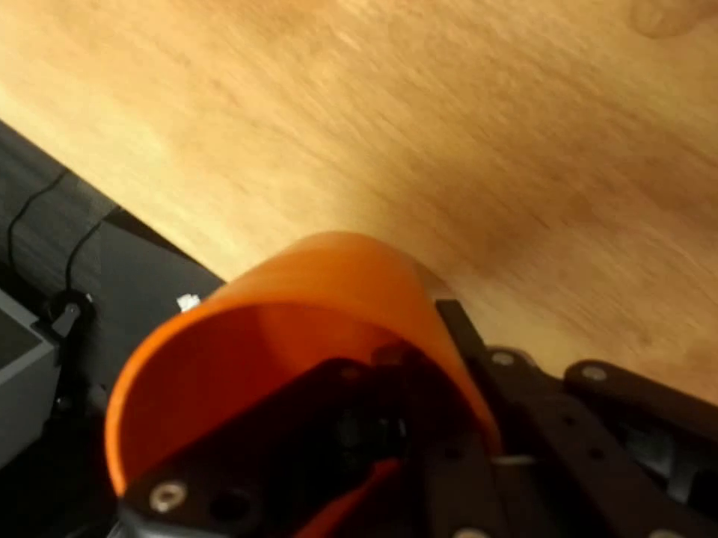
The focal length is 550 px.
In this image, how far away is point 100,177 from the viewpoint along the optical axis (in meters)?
0.23

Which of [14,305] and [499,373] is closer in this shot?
[499,373]

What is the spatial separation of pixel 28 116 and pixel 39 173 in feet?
4.18

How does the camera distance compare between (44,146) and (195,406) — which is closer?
(195,406)

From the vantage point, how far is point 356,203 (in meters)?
0.19

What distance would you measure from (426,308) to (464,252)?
0.164 feet

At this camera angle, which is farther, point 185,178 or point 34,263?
point 34,263

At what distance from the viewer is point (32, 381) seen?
1416 mm

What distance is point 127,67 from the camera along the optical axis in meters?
0.20

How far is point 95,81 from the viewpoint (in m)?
0.21

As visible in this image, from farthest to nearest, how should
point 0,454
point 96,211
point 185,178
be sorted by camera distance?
point 0,454, point 96,211, point 185,178

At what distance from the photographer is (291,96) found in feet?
0.60

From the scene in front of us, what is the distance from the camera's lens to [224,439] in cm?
9.6

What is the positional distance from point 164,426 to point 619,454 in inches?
4.05

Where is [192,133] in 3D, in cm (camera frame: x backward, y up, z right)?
(-20.4, 5.1, -6.3)

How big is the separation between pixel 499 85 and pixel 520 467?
4.20 inches

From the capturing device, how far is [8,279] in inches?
62.84

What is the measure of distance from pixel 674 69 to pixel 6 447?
185.0 cm

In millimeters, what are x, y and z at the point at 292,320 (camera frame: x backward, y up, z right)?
(-184, -18, -23)

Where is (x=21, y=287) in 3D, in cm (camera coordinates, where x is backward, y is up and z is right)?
(-159.2, -5.5, -101.0)

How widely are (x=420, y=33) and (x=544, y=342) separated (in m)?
0.11

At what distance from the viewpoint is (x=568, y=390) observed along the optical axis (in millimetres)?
122

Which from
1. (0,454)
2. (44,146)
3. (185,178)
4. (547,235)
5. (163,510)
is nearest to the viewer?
(163,510)
